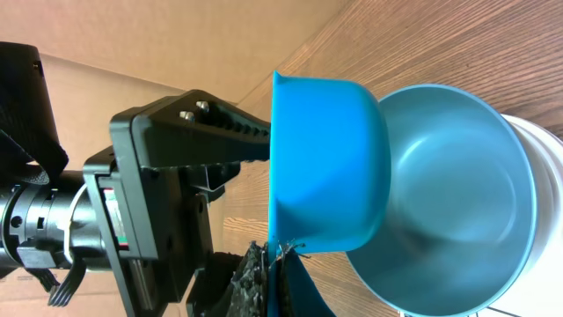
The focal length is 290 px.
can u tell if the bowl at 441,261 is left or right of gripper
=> right
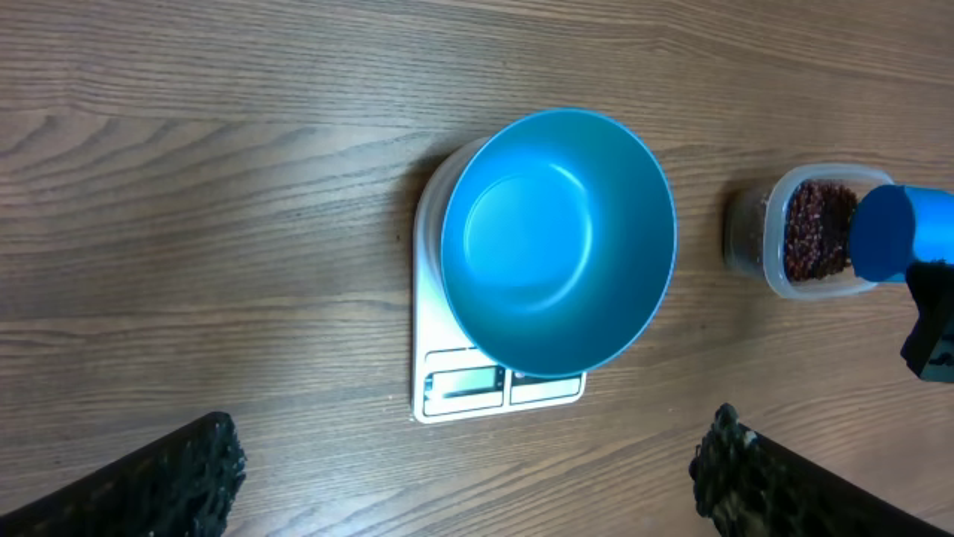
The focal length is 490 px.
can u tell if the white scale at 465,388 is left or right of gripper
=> left
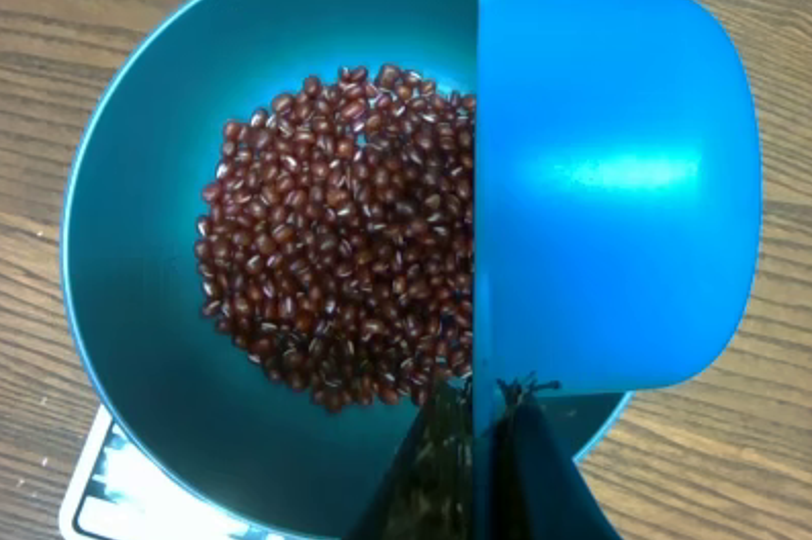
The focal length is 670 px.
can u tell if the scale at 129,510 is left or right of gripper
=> left
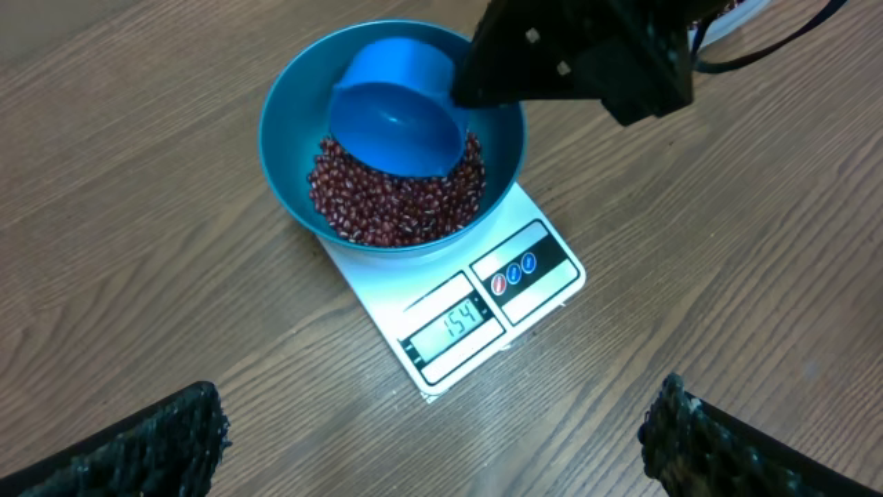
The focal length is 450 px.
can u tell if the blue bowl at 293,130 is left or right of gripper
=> left
